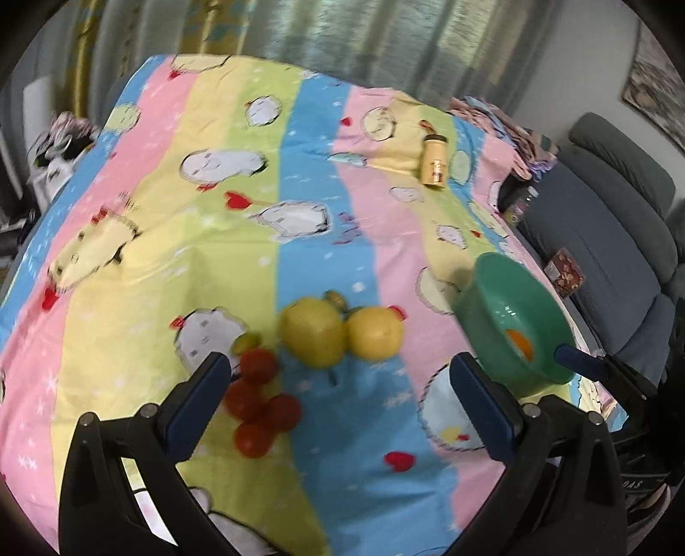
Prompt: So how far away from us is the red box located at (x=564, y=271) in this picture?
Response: 0.563 m.

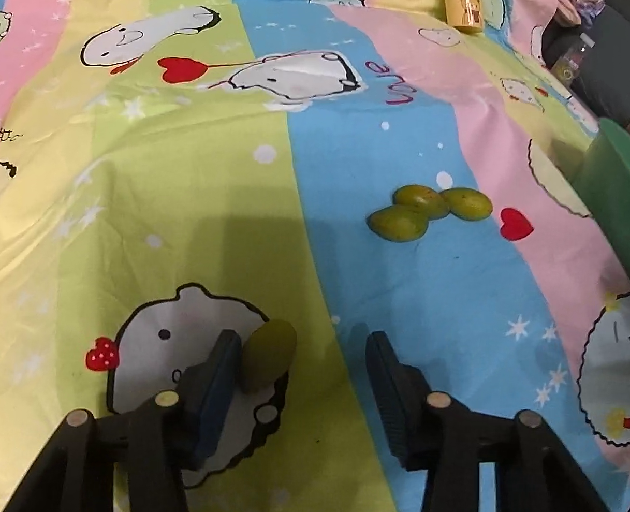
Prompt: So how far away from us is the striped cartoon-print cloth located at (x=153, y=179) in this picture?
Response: 0.132 m.

